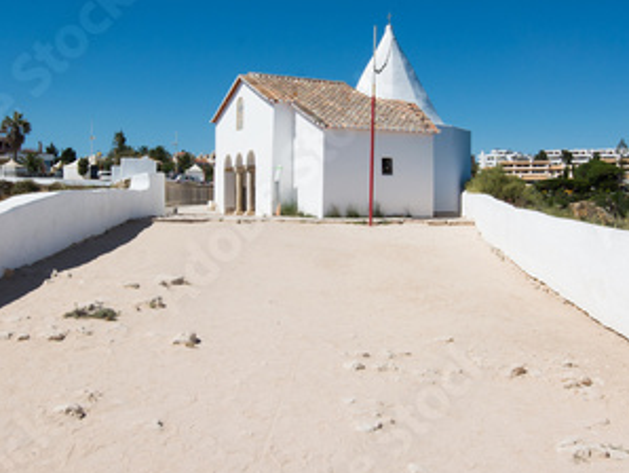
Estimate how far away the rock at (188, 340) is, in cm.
611.1
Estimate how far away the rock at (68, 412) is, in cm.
428.9
